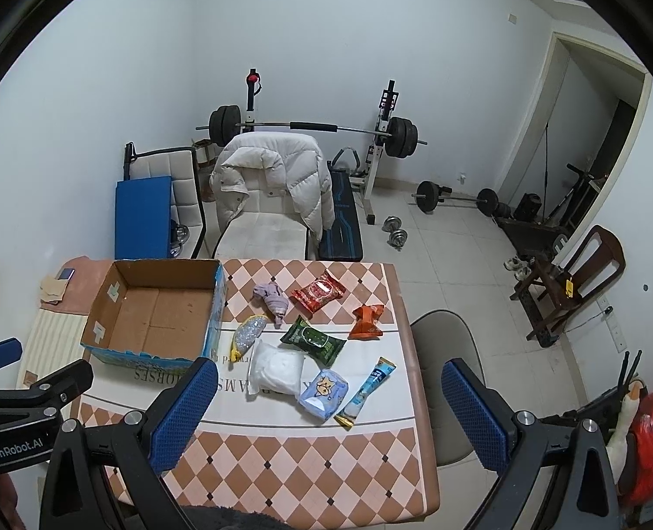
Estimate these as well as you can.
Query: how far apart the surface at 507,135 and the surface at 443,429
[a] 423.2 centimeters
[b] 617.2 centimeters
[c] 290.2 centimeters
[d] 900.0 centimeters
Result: [c]
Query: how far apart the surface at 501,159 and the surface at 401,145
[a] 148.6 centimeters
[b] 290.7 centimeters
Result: [a]
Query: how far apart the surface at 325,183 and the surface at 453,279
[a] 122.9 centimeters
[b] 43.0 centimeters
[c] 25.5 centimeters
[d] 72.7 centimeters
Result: [a]
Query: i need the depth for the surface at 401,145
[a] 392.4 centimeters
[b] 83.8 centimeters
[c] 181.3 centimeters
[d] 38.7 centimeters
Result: [c]
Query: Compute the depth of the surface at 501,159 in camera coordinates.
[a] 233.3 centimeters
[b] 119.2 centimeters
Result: [a]
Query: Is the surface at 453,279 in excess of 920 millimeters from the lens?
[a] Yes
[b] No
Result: [a]
